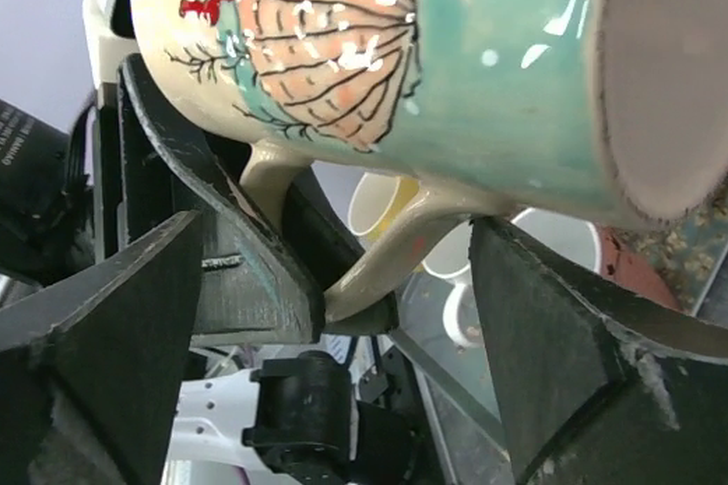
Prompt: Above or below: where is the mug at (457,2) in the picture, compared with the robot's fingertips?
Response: In the picture, the mug at (457,2) is above the robot's fingertips.

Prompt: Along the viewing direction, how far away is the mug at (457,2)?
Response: Maybe 8.8 cm.

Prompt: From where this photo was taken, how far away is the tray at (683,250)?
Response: Around 39.0 cm.

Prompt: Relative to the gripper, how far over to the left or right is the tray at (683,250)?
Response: Maybe 22.4 cm right.

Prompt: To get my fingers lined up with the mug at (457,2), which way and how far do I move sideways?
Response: About 1.8 cm right, I think.

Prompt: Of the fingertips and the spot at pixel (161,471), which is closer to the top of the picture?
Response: The fingertips are closer to the top edge than the spot at pixel (161,471).

